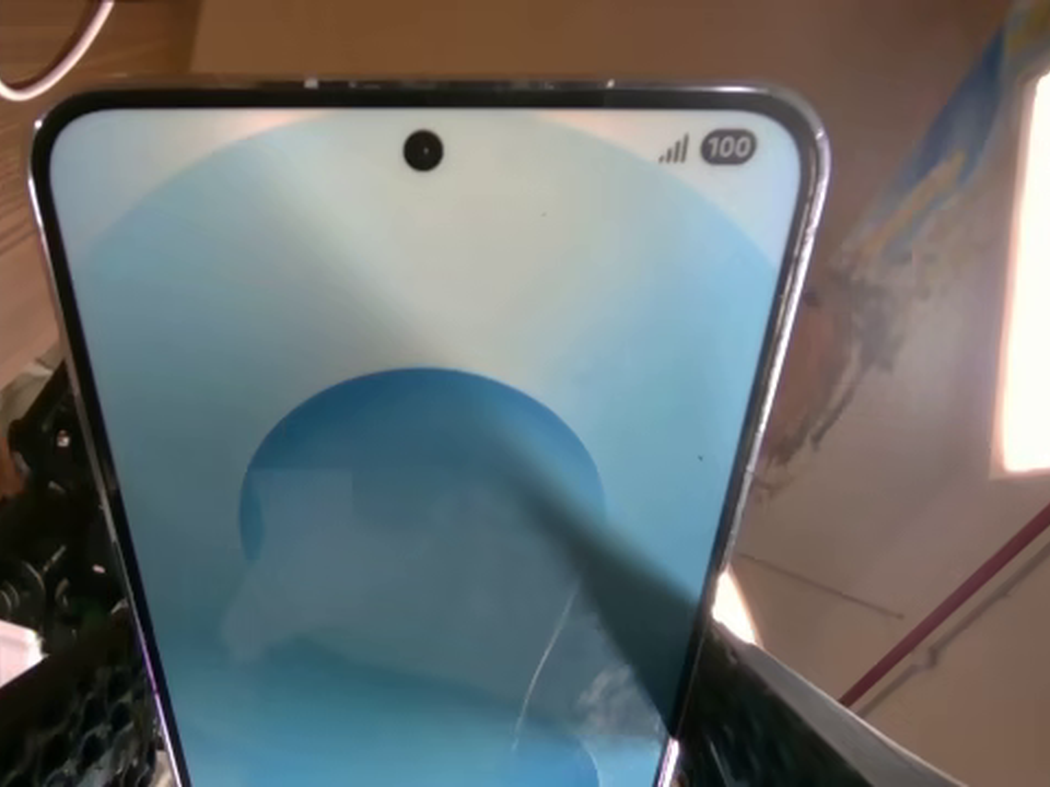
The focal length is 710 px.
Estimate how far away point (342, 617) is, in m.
0.09
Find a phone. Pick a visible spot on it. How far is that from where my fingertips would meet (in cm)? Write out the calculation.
Where the fingertips would meet: at (416, 645), depth ≈ 9.5 cm
Phone: at (425, 291), depth ≈ 6.8 cm
Forward = object depth - fingertip depth = 6.8 - 9.5 = -2.7 cm
Right of the fingertips ≈ 0.1 cm
Down from the fingertips ≈ -4.4 cm
Distance = √(forward² + right² + down²) = √((-2.7)² + 0.1² + (-4.4)²) = 5.2 cm
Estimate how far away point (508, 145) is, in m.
0.06
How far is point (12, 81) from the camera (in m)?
0.49
